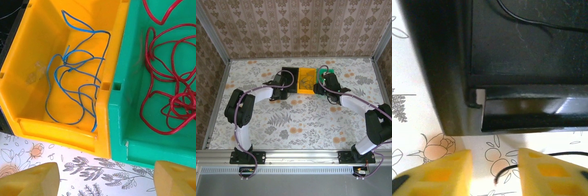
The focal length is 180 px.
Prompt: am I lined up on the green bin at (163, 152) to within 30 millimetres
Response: nope

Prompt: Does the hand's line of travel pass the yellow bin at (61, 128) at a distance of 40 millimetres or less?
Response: nope

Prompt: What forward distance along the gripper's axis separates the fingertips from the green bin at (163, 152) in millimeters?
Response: around 47 millimetres

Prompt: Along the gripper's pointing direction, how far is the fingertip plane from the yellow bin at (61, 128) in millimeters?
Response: around 83 millimetres

